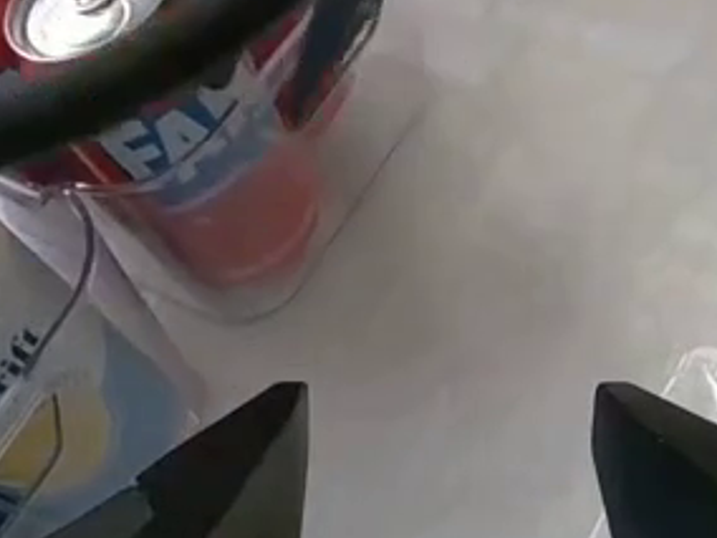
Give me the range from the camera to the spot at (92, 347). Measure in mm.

246 mm

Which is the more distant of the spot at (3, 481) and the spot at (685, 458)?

the spot at (3, 481)

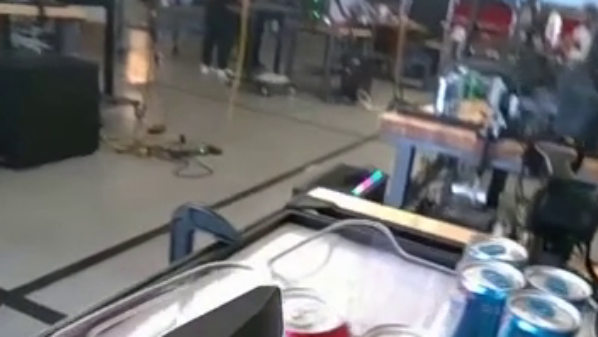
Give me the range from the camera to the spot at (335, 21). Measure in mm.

5162 mm

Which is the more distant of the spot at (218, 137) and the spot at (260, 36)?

the spot at (260, 36)

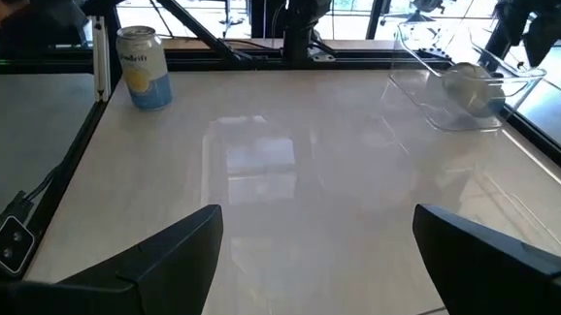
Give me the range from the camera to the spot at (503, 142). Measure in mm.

529 mm

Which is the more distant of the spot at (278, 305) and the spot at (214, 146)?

the spot at (214, 146)

